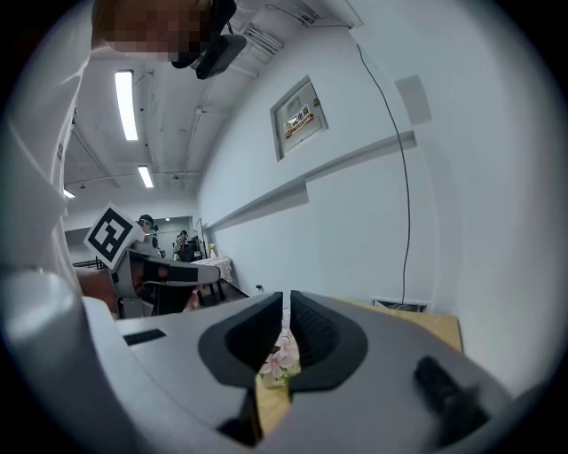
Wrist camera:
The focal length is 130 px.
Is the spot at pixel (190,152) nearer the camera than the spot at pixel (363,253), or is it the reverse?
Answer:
the spot at pixel (363,253)
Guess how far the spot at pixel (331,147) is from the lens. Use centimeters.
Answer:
65.4 cm
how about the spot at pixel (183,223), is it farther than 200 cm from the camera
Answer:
yes
